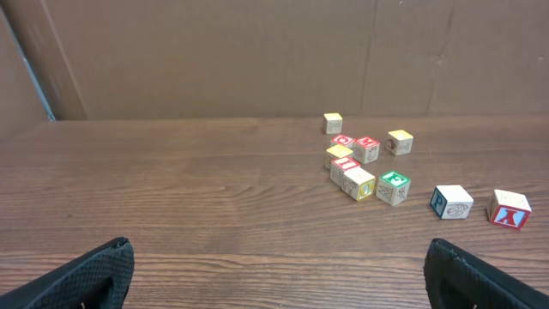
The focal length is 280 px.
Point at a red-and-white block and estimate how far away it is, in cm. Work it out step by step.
Location: (364, 145)
Endpoints: (366, 136), (366, 163)
Apparent size = 163 - 136 = 27 px
Physical size: about 4.3 cm
Distance from the camera = focal length * physical size / apparent size = 280 * 4.3 / 27 = 44.6 cm
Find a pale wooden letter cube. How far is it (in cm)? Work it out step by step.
Location: (399, 137)
Endpoints: (396, 155), (402, 130)
Apparent size = sqrt((402 - 396)^2 + (155 - 130)^2) = 26 px
Physical size: about 4.3 cm
Distance from the camera = focal length * physical size / apparent size = 280 * 4.3 / 26 = 46.3 cm
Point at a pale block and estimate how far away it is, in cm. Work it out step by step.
Location: (450, 198)
Endpoints: (451, 185), (451, 218)
Apparent size = 218 - 185 = 33 px
Physical size: about 3.9 cm
Distance from the camera = focal length * physical size / apparent size = 280 * 3.9 / 33 = 33.1 cm
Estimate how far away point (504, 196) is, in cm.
32.3
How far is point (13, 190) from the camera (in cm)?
41.2
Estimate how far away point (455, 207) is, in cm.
32.6
